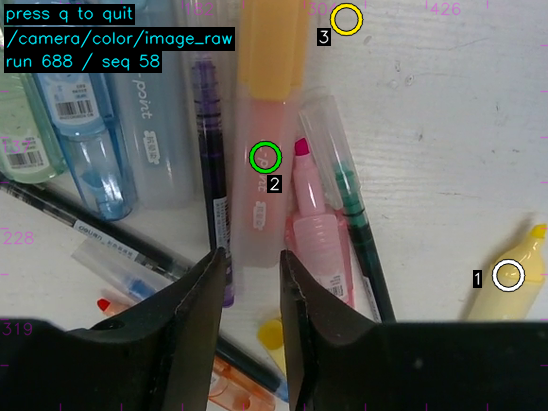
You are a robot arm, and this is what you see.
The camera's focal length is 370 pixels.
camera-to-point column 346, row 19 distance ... 13.6 cm.
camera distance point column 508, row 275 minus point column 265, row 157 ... 2.4 cm.
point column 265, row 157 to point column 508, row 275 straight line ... 12.4 cm.
